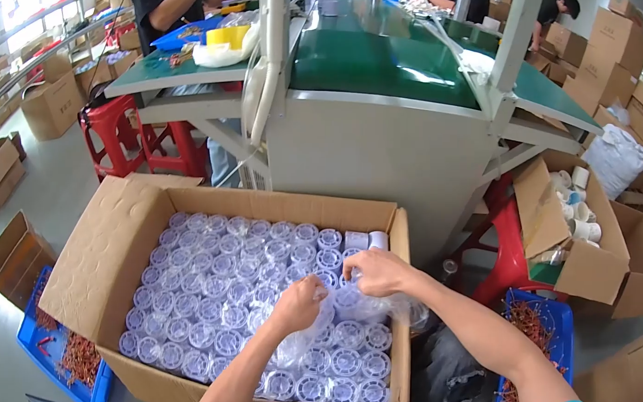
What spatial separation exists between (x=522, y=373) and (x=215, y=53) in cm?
69.6

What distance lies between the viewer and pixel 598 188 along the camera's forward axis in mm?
496

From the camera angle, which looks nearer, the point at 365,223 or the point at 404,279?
the point at 404,279

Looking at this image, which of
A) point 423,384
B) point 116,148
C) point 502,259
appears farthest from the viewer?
point 116,148

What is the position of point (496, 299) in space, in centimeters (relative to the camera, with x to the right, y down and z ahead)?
(44.2, 24.9, 59.3)

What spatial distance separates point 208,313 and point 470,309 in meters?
0.47

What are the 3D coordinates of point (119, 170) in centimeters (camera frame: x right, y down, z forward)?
(-97.4, -14.9, 110.9)

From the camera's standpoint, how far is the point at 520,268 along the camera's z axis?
558 mm

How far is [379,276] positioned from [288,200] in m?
0.30

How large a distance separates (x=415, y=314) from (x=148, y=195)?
63.6 centimetres

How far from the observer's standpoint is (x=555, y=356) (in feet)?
1.49

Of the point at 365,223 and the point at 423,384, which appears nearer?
the point at 423,384

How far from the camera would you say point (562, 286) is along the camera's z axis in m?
0.36

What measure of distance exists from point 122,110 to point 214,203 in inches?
37.43

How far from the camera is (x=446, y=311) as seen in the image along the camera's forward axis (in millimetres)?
375

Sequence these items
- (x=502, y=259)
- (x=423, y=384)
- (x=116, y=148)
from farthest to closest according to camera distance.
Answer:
(x=116, y=148) > (x=502, y=259) > (x=423, y=384)

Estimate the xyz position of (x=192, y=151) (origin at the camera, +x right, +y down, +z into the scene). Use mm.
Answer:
(-579, -222, 1173)

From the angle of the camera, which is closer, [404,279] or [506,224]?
[404,279]

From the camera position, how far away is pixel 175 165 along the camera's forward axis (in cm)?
119.4

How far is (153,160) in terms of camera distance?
121.7 centimetres

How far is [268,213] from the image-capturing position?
66.9cm

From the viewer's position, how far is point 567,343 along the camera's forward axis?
461 millimetres

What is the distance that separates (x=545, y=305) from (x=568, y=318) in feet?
0.32
